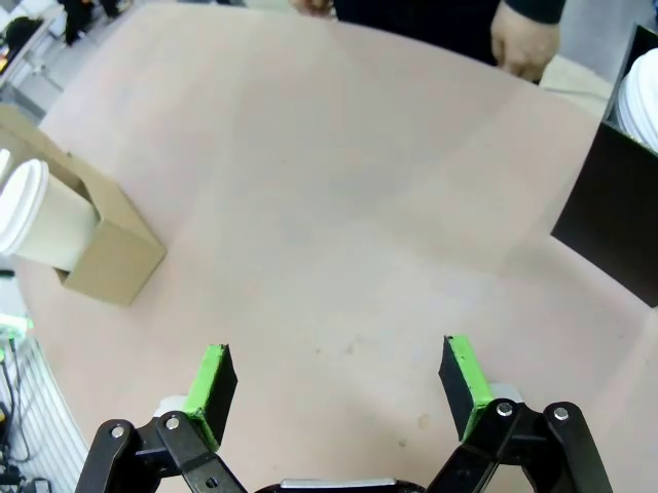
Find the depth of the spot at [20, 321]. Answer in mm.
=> 614 mm
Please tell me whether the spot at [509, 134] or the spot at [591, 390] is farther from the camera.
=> the spot at [509, 134]
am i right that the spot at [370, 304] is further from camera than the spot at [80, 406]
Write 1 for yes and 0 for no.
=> 0
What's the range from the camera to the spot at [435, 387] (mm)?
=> 259 mm
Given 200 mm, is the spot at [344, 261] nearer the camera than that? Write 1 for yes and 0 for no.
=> 0
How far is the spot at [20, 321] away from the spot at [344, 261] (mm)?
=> 768 mm
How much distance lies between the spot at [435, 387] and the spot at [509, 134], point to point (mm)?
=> 232 mm
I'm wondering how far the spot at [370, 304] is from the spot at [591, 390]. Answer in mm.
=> 191 mm
